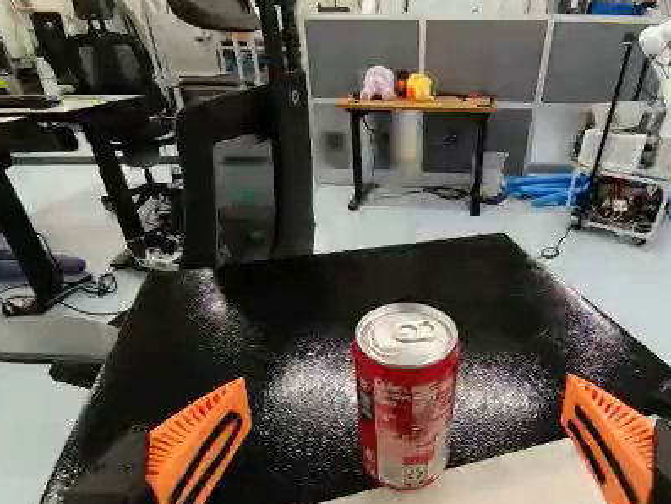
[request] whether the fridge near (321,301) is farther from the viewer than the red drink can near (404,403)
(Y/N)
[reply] Y
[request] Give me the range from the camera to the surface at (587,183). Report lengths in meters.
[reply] Depth: 2.532 meters.
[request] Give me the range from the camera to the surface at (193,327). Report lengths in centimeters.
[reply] Maybe 41.7 centimeters.
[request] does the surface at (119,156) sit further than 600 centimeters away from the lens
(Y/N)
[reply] N
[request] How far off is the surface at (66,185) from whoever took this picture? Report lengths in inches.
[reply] Around 153.7 inches.
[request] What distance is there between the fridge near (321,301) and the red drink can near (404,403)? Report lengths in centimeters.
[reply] The distance is about 24.8 centimeters.
